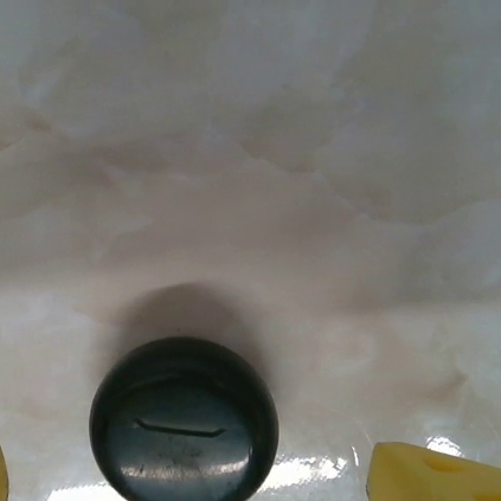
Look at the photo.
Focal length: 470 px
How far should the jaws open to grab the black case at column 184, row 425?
Approx. 1.9in.
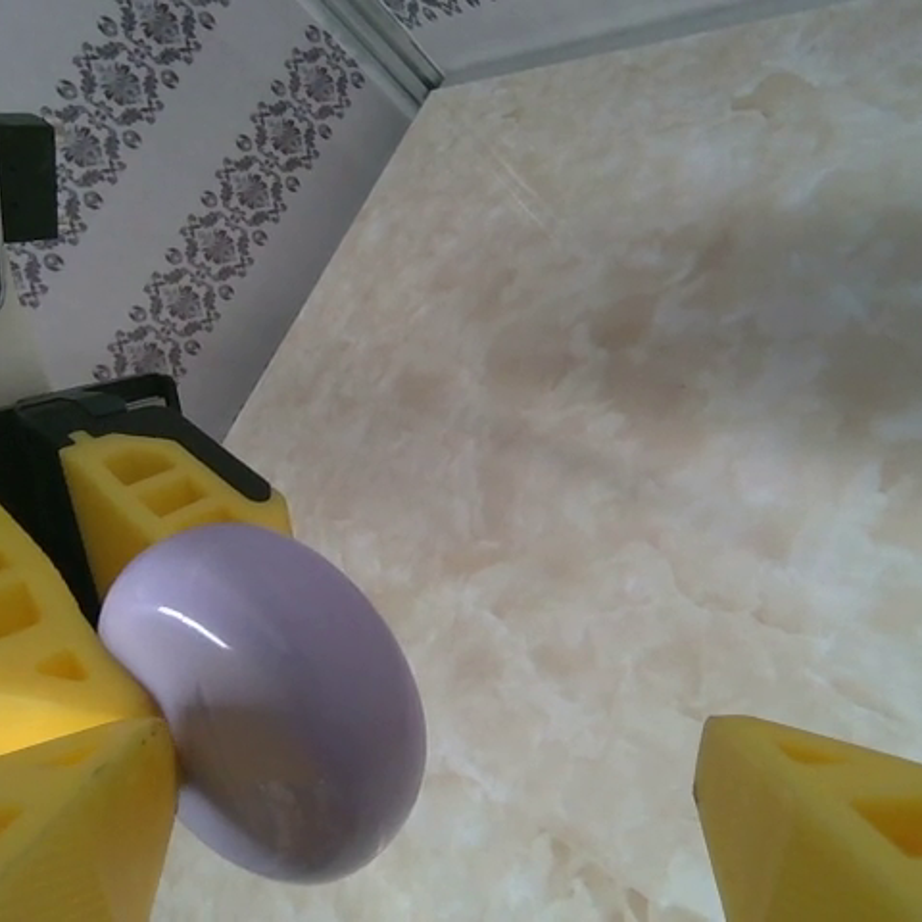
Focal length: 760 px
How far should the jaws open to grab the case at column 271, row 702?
Approx. 1.2in.
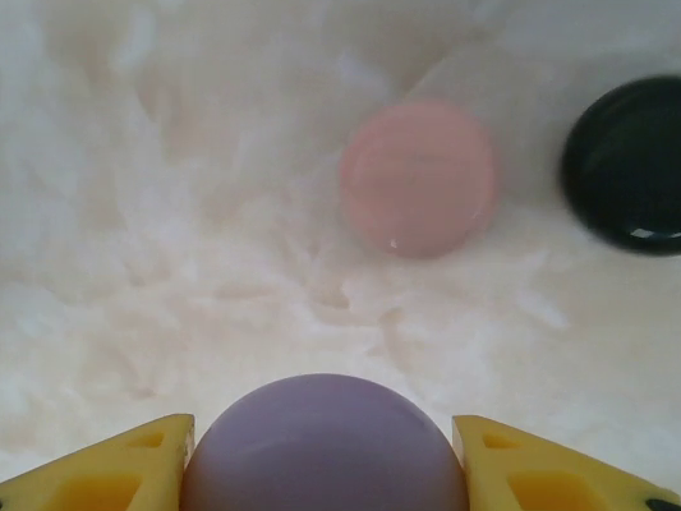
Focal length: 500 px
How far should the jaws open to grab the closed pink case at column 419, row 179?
Approx. 1.8in.
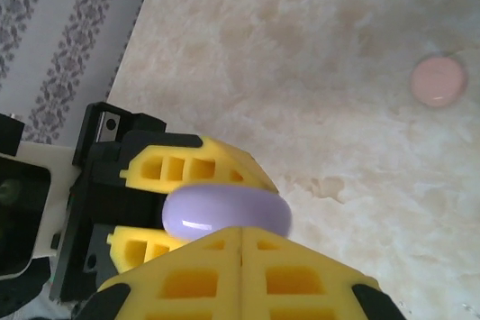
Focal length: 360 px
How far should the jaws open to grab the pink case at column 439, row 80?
Approx. 1.9in.
